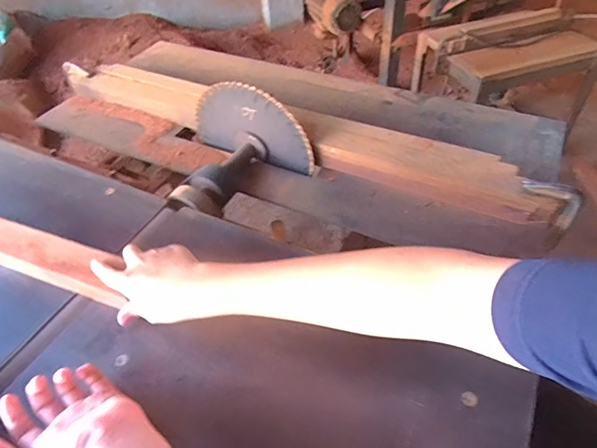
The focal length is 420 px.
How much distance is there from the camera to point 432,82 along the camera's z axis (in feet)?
6.721

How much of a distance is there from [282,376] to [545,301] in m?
0.266

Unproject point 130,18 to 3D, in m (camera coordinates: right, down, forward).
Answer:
(-0.965, -1.181, 2.426)

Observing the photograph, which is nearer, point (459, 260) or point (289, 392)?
point (459, 260)

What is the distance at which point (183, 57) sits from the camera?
104.3cm

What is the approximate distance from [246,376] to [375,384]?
0.440ft

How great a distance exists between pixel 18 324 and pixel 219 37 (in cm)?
235.8

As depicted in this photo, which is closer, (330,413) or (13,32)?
(330,413)

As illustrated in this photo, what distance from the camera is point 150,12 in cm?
253.6

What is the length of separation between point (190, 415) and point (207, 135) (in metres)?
0.541

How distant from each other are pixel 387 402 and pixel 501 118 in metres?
0.621

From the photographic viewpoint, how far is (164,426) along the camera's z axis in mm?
418

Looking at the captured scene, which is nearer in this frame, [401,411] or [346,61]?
[401,411]

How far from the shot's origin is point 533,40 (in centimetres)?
153.6

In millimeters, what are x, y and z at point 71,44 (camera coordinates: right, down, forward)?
(-1211, -958, 2253)

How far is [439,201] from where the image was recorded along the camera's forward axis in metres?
0.664

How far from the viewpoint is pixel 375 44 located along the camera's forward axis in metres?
1.994

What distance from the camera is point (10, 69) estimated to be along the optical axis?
6.873 ft

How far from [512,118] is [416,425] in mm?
626

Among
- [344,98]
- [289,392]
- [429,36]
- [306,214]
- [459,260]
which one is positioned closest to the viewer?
[459,260]

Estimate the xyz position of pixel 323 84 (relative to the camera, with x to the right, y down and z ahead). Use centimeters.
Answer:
(5.6, -31.0, 93.5)

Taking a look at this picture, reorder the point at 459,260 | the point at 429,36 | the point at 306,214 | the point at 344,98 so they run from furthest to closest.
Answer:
the point at 429,36 > the point at 344,98 > the point at 306,214 > the point at 459,260

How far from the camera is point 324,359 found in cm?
44.2
